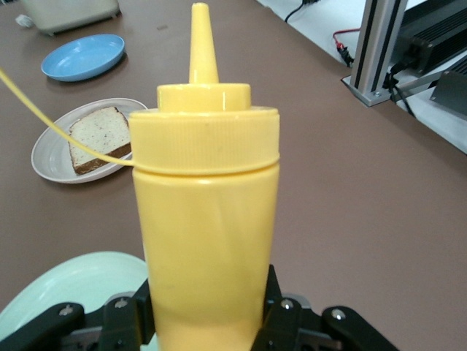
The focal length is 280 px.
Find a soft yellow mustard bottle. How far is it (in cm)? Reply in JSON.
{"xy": [205, 148], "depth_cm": 8.1}
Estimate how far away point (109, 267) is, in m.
0.315
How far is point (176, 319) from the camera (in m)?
0.109
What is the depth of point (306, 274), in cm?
29.7
